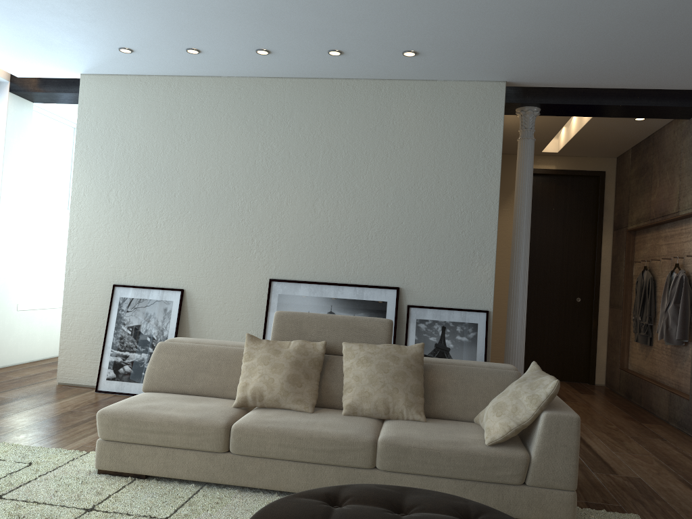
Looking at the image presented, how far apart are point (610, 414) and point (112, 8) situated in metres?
5.70

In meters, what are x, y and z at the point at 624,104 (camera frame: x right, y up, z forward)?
(2.50, 1.39, 5.38)

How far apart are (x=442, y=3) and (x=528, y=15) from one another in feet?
1.92

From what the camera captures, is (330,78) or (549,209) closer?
(330,78)

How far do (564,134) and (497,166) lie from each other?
2741 mm

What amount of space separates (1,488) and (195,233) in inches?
116

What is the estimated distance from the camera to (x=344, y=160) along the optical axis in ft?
17.8

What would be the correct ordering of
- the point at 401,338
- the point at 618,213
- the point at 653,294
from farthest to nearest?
the point at 618,213 > the point at 653,294 > the point at 401,338

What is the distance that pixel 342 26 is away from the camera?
14.2 feet

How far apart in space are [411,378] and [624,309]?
481 cm

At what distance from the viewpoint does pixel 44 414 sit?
4579 millimetres

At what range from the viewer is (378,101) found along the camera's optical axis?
5.39 meters

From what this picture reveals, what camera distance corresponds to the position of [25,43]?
508 centimetres

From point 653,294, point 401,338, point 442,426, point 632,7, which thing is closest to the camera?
point 442,426

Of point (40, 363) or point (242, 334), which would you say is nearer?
point (242, 334)

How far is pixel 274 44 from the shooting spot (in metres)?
4.74

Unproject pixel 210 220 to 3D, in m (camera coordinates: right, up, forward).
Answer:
(-1.26, 0.36, 5.57)

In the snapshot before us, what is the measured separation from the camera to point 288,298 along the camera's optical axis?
5.39m

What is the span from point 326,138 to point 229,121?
0.94 m

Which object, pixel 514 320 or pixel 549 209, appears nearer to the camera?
pixel 514 320

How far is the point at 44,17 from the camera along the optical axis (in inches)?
178

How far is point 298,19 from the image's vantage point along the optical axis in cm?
426

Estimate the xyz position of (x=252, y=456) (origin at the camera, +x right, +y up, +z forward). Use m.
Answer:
(-0.50, -1.05, 3.19)
